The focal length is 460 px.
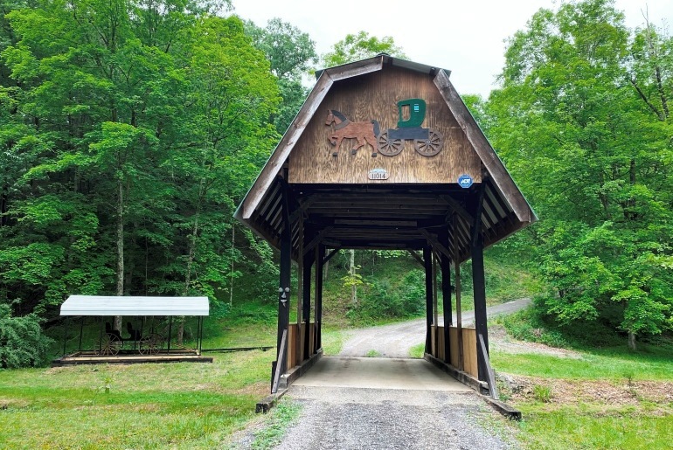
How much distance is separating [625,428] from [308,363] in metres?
6.60

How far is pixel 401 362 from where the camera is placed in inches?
528

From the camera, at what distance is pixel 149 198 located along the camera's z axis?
1897cm

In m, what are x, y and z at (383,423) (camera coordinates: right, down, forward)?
(0.58, 2.48, 5.69)

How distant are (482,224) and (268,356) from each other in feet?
31.3

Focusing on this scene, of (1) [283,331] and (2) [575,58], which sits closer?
(1) [283,331]

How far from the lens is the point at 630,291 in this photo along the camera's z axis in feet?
49.5

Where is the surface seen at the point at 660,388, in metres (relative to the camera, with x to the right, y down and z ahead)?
(6.76, 3.41, 9.48)

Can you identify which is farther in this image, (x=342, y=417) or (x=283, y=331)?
(x=283, y=331)

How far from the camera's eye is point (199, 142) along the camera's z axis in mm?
19296

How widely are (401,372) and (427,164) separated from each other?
215 inches

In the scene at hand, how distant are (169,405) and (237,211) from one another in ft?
11.6

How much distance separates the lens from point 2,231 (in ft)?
57.6

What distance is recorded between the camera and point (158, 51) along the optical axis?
17.5m

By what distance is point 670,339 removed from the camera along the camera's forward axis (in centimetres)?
1992

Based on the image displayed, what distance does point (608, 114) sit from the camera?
698 inches

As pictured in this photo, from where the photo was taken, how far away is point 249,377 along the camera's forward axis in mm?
11251

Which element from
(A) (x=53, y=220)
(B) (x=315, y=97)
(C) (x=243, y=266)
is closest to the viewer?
(B) (x=315, y=97)

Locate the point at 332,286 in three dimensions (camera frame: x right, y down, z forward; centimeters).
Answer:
(-26, 405, 3015)

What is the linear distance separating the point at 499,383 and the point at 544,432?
4.04 meters

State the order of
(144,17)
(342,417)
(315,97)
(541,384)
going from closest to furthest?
(342,417)
(315,97)
(541,384)
(144,17)

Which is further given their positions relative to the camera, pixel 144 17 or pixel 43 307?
pixel 144 17

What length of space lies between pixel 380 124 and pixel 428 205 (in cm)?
341
